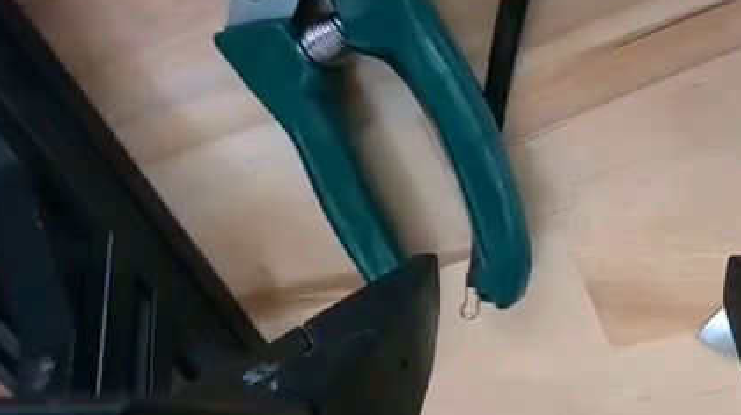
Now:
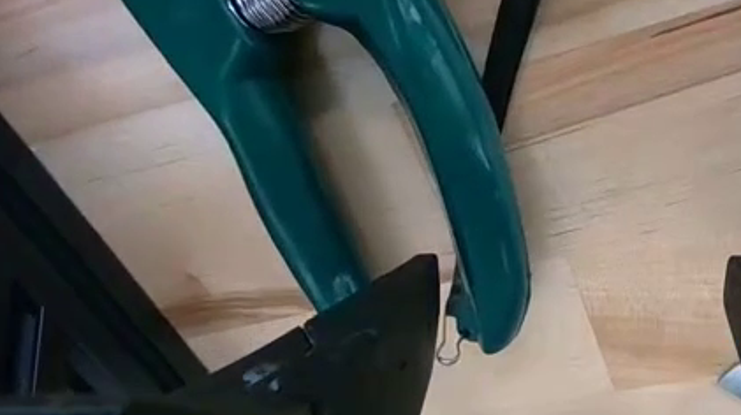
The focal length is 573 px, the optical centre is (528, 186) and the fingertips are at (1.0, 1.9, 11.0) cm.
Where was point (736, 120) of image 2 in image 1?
[683, 110]
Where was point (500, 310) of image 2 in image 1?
[508, 279]
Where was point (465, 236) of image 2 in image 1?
[478, 220]
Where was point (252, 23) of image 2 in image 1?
[315, 59]
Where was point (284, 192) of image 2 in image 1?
[340, 191]
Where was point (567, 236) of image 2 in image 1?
[563, 212]
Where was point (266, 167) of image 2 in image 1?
[327, 172]
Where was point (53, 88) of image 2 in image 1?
[166, 120]
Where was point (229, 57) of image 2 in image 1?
[299, 86]
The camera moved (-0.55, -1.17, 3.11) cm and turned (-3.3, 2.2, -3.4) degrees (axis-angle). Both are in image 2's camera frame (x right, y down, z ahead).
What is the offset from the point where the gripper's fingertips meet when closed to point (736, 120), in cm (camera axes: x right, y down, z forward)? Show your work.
Same point in image 1: (683, 110)
Lens distortion: small
Without the rotation = (683, 110) rotated by (3.3, -2.2, 3.4) degrees = (666, 86)
Parallax in x = 666 − 736 = -70 px
Pixels from centre = 666 − 528 = 138 px
Depth = (focal length × move right − pixels from centre × move ahead) / parallax = (573 × (-0.55) − 138 × 3.11) / (-70) = (-315.15 − 429.18) / (-70) = -744.33 / (-70) = 10.6 cm
Right of the camera = (x − centre x) × depth / focal length = (736 − 528) × 10.6 / 573 = 3.8 cm
Down from the camera = (y − centre y) × depth / focal length = (120 − 186) × 10.6 / 573 = -1.2 cm
From the fingertips = (right, down, depth) − fingertips = (3.8, -1.2, 10.6) − (1.0, 1.9, 11.0) = (2.8, -3.1, -0.4) cm
If I closed now, would that point be between the fingertips? no
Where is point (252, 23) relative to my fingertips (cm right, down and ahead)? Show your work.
Same point in image 1: (315, 59)
Lens distortion: small
Without the rotation = (315, 59) rotated by (3.3, -2.2, 3.4) degrees = (295, 8)
Parallax in x = 295 − 252 = 43 px
Pixels from centre = 295 − 528 = -233 px
Depth = (focal length × move right − pixels from centre × move ahead) / parallax = (573 × (-0.55) − (-233) × 3.11) / 43 = (-315.15 − (-724.63)) / 43 = 409.48 / 43 = 9.5 cm
Right of the camera = (x − centre x) × depth / focal length = (252 − 528) × 9.5 / 573 = -4.6 cm
Down from the camera = (y − centre y) × depth / focal length = (23 − 186) × 9.5 / 573 = -2.7 cm
From the fingertips = (right, down, depth) − fingertips = (-4.6, -2.7, 9.5) − (1.0, 1.9, 11.0) = (-5.6, -4.6, -1.5) cm
If I closed now, would that point be between the fingertips? no
